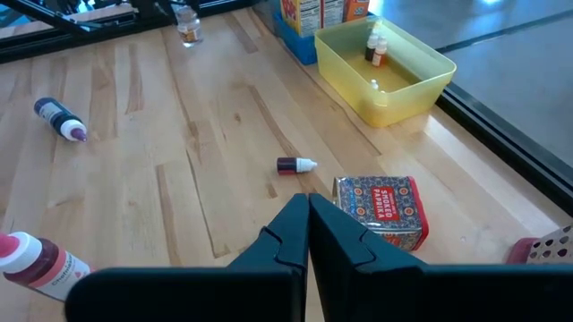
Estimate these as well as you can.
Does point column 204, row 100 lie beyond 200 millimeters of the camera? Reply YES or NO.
YES

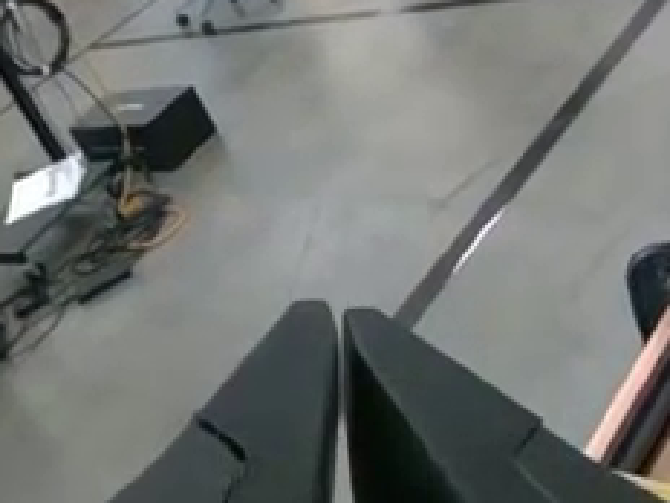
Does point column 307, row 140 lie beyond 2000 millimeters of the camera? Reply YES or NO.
YES

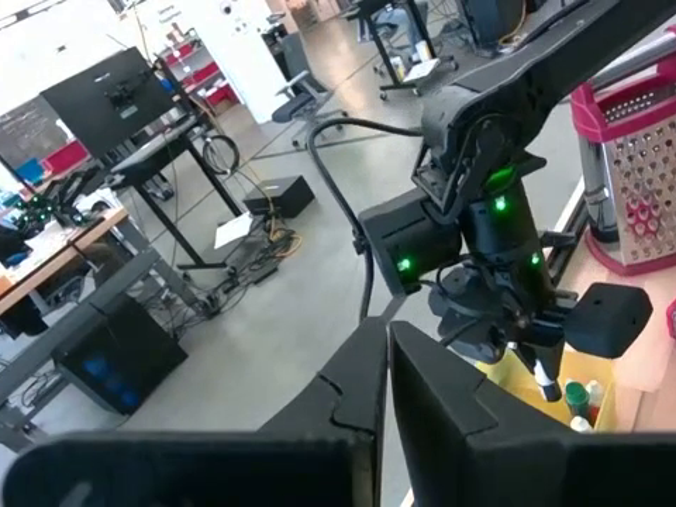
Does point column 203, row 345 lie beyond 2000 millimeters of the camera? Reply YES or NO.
YES

